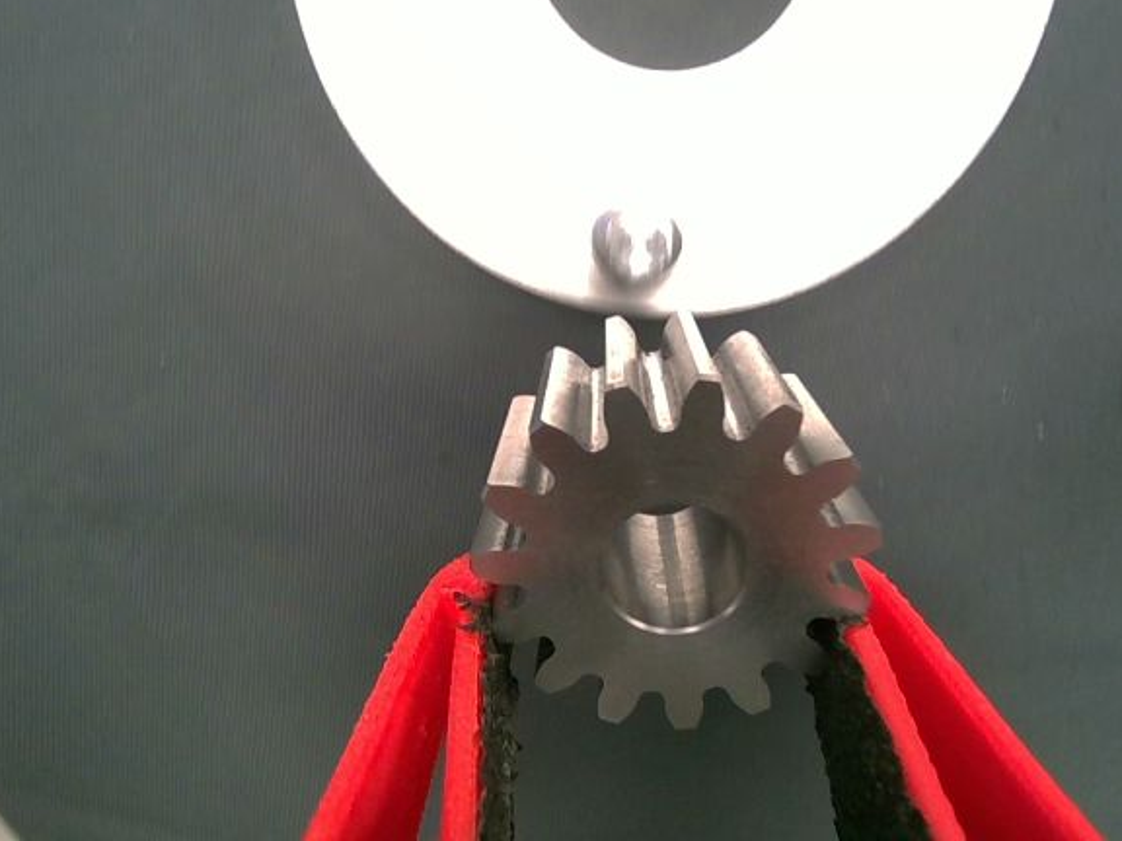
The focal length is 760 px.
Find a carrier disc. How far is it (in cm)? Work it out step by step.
Pixel: (445, 158)
Edges: (336, 110), (1008, 110)
Apparent span = 1008 - 336 = 672 px
Physical span ≈ 11.8 cm
Distance from the camera = focal length * physical span / apparent span = 760 * 11.8 / 672 = 13.3 cm
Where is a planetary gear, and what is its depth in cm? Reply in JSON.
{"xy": [676, 528], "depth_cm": 9.3}
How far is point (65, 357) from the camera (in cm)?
15.4
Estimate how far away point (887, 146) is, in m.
0.13
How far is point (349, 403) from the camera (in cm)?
15.5
